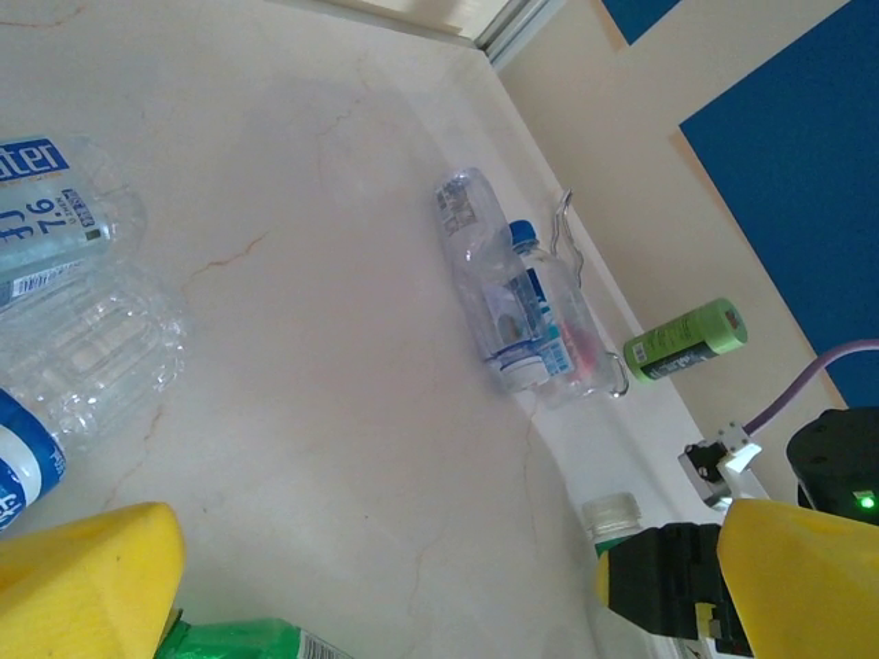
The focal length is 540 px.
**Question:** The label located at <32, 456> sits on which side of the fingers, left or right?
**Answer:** left

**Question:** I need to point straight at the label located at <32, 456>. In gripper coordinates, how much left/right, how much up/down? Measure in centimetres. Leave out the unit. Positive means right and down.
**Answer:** (-14, 4)

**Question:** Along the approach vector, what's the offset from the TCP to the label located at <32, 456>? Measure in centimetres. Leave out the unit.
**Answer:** 7

